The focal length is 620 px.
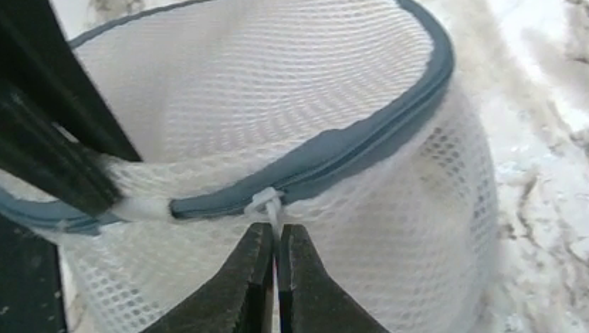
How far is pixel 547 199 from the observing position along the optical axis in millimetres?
261

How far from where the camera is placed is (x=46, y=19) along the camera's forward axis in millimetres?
124

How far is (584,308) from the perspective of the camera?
0.800 ft

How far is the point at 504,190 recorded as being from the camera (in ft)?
0.881

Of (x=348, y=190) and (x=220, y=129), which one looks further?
(x=220, y=129)

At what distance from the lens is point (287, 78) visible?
0.604 feet

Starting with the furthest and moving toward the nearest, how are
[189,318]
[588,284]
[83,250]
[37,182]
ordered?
1. [588,284]
2. [83,250]
3. [37,182]
4. [189,318]

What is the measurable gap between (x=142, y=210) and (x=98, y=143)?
0.76 inches

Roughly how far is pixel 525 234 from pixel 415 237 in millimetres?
113

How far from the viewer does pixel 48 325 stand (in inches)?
12.99

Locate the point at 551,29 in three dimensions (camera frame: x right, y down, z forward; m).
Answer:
(0.120, -0.064, 0.282)

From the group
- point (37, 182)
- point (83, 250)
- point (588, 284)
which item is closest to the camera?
point (37, 182)

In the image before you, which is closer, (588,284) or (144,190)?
(144,190)

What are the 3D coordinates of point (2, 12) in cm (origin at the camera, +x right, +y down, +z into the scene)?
(-5.5, -2.9, 11.7)

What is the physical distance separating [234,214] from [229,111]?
42 millimetres

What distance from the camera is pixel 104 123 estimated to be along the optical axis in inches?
5.64

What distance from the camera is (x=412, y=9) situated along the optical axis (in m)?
0.200

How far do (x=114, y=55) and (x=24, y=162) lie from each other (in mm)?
66

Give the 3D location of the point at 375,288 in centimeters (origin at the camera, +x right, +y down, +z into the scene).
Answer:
(2.2, 3.3, 16.5)

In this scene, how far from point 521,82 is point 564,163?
43mm

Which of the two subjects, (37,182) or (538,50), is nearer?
(37,182)

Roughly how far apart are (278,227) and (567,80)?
0.620 feet

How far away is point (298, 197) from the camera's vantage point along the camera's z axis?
5.69 inches
